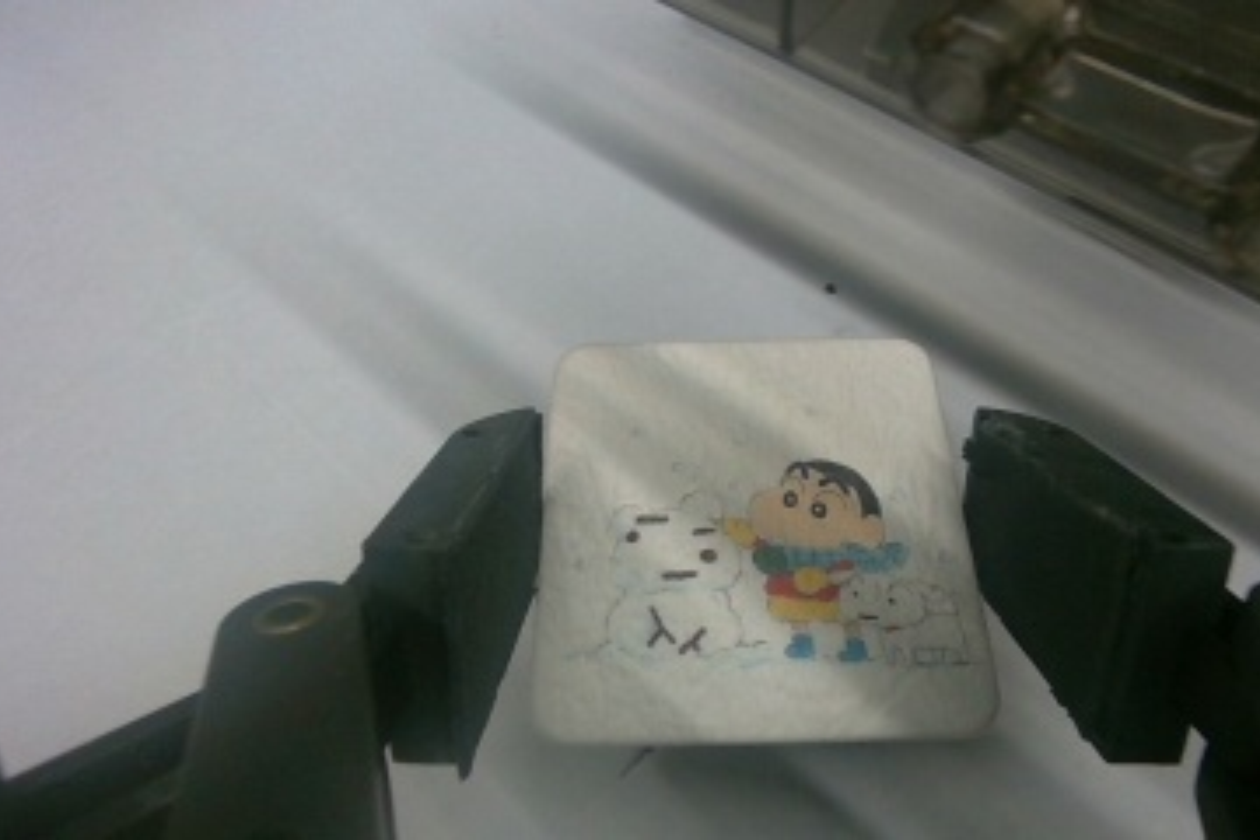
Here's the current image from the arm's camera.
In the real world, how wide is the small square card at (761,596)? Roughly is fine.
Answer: About 48 mm.
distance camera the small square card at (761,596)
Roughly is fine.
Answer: About 83 mm.
